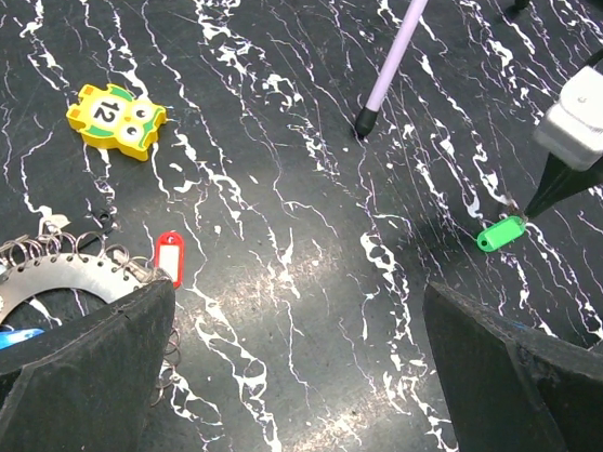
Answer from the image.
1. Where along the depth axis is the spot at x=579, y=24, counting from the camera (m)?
0.617 m or so.
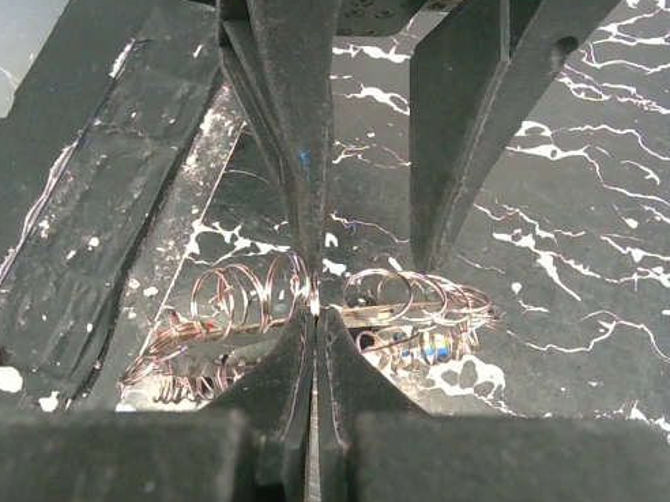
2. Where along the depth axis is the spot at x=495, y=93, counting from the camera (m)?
0.132 m or so.
